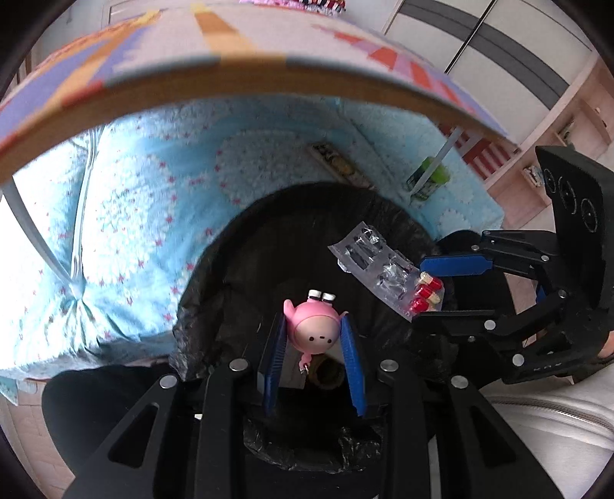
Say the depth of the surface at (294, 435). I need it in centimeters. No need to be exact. About 14 centimeters.
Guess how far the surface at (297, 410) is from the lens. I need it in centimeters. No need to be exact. I'd say 20 centimeters.
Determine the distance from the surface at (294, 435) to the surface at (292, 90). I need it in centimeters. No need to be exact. Around 21 centimeters, point to point.
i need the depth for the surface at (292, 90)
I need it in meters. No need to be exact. The depth is 0.08 meters.
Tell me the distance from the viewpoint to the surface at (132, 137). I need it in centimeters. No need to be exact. Approximately 32 centimeters.
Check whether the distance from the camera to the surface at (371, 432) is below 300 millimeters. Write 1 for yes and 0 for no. 1
